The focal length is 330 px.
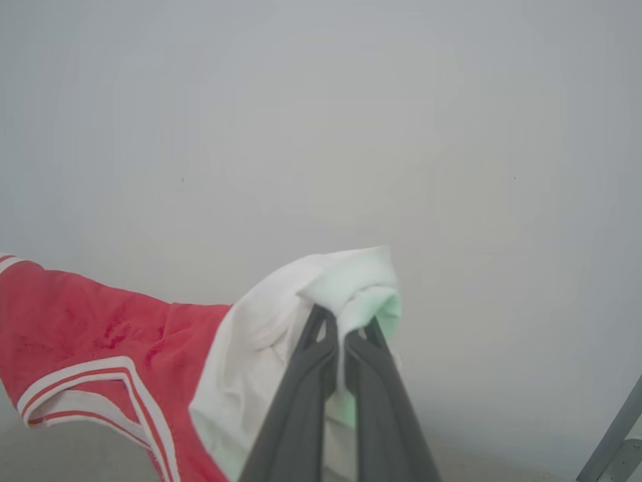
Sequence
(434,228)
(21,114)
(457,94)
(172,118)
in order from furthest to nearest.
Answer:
(21,114)
(172,118)
(434,228)
(457,94)

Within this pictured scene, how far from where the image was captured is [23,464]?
19.18 inches

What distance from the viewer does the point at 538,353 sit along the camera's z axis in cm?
50.0

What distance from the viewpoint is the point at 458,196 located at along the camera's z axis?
44.5 centimetres

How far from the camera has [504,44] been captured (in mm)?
345

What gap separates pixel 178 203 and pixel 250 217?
0.157m

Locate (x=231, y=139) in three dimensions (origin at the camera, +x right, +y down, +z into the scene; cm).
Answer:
(-14.4, -16.3, 53.8)

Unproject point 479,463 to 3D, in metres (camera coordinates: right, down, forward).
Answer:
(0.216, 0.304, 0.433)

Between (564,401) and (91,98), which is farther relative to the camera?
(91,98)

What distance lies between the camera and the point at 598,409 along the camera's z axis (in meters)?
0.500

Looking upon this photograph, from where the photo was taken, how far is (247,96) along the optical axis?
489mm

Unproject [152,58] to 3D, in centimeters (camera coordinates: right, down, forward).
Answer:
(-26.4, -28.6, 51.8)

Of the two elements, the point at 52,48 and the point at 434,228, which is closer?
the point at 434,228

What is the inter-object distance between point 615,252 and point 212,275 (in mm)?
678

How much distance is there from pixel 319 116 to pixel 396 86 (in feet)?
0.368

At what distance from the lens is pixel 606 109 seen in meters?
0.336

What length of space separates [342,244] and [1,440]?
0.644 metres

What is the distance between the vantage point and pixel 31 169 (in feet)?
2.299

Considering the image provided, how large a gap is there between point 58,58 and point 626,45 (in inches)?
32.68

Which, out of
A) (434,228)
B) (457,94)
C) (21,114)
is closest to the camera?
(457,94)

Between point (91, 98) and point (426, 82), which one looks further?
point (91, 98)

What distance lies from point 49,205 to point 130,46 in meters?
0.416

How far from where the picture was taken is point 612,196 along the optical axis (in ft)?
1.220
